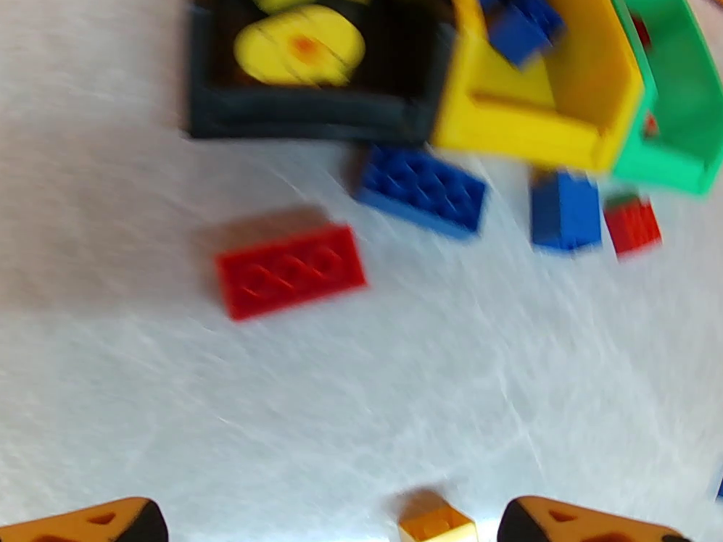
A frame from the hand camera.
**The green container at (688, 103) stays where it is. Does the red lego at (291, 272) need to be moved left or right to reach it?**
right

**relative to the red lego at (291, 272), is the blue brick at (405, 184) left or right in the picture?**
right

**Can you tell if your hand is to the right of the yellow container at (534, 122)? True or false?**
False.

